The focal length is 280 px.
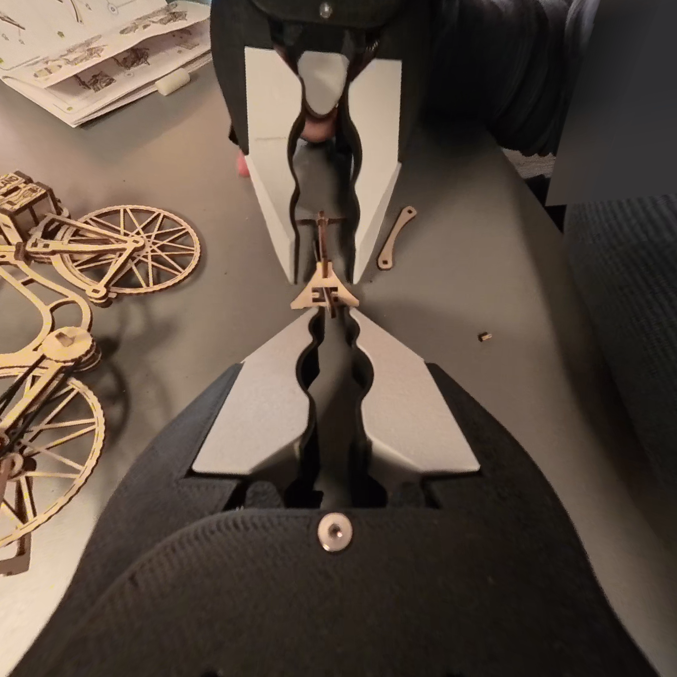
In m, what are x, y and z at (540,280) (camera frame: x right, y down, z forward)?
(0.133, -0.038, 0.187)

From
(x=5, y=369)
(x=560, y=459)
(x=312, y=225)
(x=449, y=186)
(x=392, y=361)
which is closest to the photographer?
(x=392, y=361)

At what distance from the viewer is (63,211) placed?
160 millimetres

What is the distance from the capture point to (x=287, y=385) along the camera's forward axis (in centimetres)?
8.7

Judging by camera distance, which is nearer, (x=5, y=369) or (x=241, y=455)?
(x=241, y=455)

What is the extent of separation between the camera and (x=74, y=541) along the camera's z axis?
121 mm

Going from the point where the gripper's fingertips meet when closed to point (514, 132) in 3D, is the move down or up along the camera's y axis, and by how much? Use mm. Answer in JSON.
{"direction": "up", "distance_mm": 163}

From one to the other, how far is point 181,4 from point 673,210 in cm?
39.7

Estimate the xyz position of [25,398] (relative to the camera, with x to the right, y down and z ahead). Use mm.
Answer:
(-122, 24, 111)

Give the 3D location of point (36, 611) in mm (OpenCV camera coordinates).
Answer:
(-119, 107, 112)

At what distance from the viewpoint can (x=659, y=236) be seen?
0.406 feet

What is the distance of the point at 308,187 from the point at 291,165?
0.07 meters

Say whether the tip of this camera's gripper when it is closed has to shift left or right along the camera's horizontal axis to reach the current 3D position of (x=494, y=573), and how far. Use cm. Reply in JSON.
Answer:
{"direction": "right", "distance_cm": 2.5}

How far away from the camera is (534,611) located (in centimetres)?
4.2

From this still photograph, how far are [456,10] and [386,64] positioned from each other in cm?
11.7

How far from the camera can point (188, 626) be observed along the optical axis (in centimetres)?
4.0

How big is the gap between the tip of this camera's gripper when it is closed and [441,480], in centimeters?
10.3

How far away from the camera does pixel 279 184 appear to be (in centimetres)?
13.9

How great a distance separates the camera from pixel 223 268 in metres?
0.17

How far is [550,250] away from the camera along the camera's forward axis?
19.7cm

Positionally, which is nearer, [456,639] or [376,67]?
[456,639]

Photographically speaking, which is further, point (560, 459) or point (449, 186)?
point (449, 186)

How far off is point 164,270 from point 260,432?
0.14 m

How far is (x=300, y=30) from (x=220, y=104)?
145 mm

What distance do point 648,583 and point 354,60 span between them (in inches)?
10.90

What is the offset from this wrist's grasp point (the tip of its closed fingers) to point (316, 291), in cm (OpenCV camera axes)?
(-1.3, -1.2, 1.3)

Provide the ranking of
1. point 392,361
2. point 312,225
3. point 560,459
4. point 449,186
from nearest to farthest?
1. point 392,361
2. point 560,459
3. point 312,225
4. point 449,186
